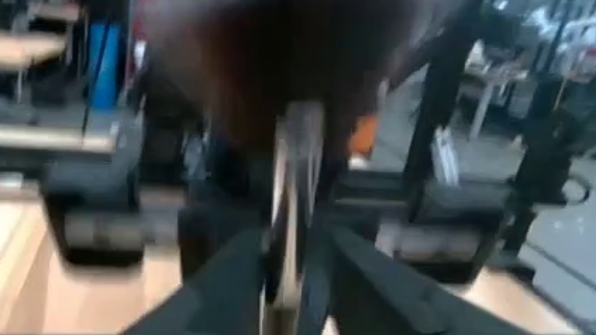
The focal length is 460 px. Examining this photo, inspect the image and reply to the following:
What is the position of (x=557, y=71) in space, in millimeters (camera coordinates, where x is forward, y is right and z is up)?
(4604, 2465, 923)

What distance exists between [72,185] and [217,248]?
61mm

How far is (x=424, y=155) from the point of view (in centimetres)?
66.8

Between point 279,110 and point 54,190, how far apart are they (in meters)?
0.103

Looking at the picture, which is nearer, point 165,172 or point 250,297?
point 250,297

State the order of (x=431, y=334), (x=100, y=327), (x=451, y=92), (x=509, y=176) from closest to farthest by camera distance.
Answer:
(x=431, y=334), (x=100, y=327), (x=451, y=92), (x=509, y=176)

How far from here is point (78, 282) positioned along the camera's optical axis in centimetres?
35.5

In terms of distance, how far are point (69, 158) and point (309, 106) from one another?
1.758 feet

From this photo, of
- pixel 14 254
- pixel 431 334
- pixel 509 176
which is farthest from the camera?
pixel 509 176

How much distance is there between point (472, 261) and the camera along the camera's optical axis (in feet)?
0.639

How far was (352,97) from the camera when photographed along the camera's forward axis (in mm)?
110

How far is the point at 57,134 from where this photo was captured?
648mm

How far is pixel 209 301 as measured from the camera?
0.222ft

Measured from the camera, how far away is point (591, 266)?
8.661 feet

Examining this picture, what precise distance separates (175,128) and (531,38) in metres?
4.882

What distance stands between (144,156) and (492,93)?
482.0cm

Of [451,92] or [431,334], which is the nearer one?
[431,334]

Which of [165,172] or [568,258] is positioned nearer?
[165,172]

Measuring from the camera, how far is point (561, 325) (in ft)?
1.443

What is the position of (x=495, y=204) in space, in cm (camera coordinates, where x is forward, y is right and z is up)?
(17.8, 7.3, -1.4)

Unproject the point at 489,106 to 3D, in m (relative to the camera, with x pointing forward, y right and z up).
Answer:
(4.843, 1.933, 0.622)

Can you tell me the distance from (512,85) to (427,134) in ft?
15.037

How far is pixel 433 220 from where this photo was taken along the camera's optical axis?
0.598 feet
